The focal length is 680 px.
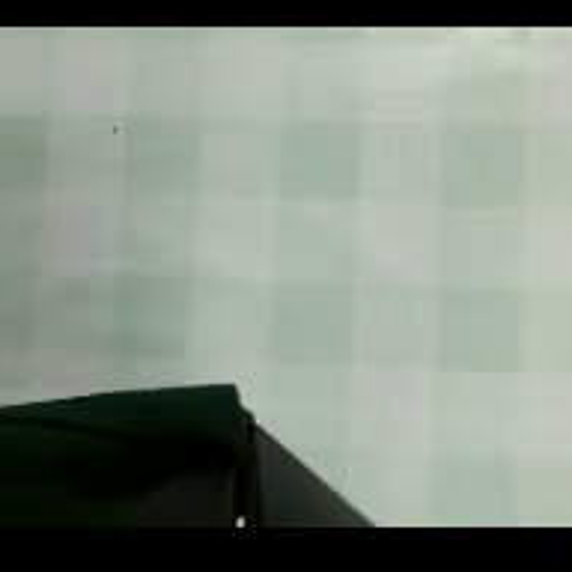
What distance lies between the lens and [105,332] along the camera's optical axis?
0.339m

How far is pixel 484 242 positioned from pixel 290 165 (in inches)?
4.10

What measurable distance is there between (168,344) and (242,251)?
60 millimetres

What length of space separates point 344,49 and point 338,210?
0.280ft

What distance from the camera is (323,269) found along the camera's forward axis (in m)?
0.345

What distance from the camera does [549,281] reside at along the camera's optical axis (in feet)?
1.139

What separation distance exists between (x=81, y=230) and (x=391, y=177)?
0.525 ft

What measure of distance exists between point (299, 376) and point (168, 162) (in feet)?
0.423

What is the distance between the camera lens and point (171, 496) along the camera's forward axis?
0.141m

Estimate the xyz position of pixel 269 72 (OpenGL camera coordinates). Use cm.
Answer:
(-0.9, 11.0, -35.9)

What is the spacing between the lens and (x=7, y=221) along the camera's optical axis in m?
0.345

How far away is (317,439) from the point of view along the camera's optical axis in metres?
0.337

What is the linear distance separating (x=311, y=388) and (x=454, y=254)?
98 millimetres

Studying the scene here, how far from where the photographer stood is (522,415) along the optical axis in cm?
33.8

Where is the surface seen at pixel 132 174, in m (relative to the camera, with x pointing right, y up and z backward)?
(-0.079, 0.058, -0.351)

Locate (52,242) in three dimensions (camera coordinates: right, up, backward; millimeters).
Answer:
(-120, 22, -344)

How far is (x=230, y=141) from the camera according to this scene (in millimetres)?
354

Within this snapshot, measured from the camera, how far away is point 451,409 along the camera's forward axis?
33.8 cm
